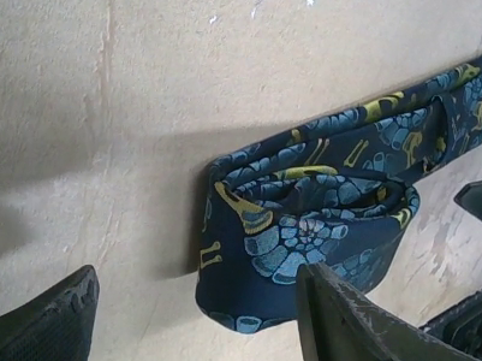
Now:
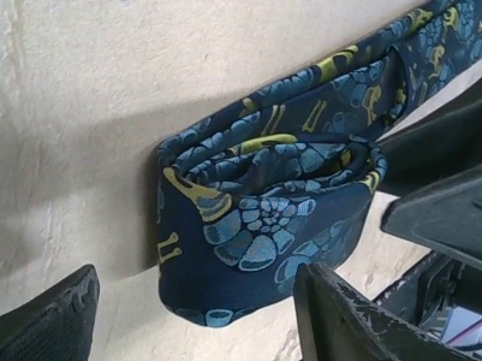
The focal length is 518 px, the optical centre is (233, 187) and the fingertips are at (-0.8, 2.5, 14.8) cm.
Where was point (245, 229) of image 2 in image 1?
[282, 244]
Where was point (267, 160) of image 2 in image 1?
[308, 187]
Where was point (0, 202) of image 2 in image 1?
[72, 194]
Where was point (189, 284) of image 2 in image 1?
[224, 290]
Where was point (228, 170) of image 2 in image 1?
[272, 192]
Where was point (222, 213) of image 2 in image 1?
[263, 227]
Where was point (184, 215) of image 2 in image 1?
[229, 226]
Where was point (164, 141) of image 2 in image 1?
[216, 159]
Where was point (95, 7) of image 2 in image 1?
[173, 36]
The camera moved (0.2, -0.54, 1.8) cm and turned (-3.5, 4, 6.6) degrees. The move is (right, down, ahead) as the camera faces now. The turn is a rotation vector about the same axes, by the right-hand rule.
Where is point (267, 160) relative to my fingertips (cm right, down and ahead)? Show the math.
Same point in image 1: (308, 187)
Lens distortion: small
Without the rotation = (308, 187) rotated by (3.5, -4, -6.6) degrees = (269, 149)
Disparity in y = 149 - 160 = -11 px
Pixels from centre = 149 - 187 = -38 px
Depth = (focal length * move down - pixels from centre * move ahead) / disparity = (518 * (-0.54) - (-38) * 1.8) / (-11) = (-279.72 - (-68.4)) / (-11) = -211.32 / (-11) = 19.2 cm
Right of the camera = (x - centre x) * depth / focal length = (267 - 233) * 19.2 / 518 = 1.3 cm
Down from the camera = (y - centre y) * depth / focal length = (160 - 187) * 19.2 / 518 = -1.0 cm
Offset = (right, down, depth) - fingertips = (1.3, -1.0, 19.2) - (-0.8, 2.5, 14.8) = (2.1, -3.5, 4.4) cm
Between the fingers? no
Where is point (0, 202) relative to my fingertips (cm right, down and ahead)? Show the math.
Same point in image 1: (72, 194)
Lens distortion: small
Without the rotation = (72, 194) rotated by (3.5, -4, -6.6) degrees = (32, 183)
Disparity in x = 32 - 0 = 32 px
Pixels from centre = 32 - 233 = -201 px
Depth = (focal length * move right - pixels from centre * move ahead) / disparity = (518 * 0.2 - (-201) * 1.8) / 32 = (103.6 - (-361.8)) / 32 = 465.4 / 32 = 14.5 cm
Right of the camera = (x - centre x) * depth / focal length = (0 - 233) * 14.5 / 518 = -6.5 cm
Down from the camera = (y - centre y) * depth / focal length = (202 - 187) * 14.5 / 518 = 0.4 cm
Offset = (right, down, depth) - fingertips = (-6.5, 0.4, 14.5) - (-0.8, 2.5, 14.8) = (-5.7, -2.1, -0.3) cm
Between the fingers? no
